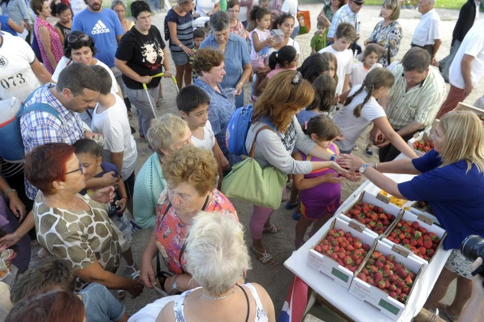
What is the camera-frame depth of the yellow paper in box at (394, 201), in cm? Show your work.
Edges: (380, 194), (409, 206)
Physical size parallel to the image plane ≈ 29.9 cm
Apparent size = sqrt((409 - 380)^2 + (206 - 194)^2) = 31 px
Focal length ≈ 300 px
Distance = focal length * physical size / apparent size = 300 * 29.9 / 31 = 289.4 cm
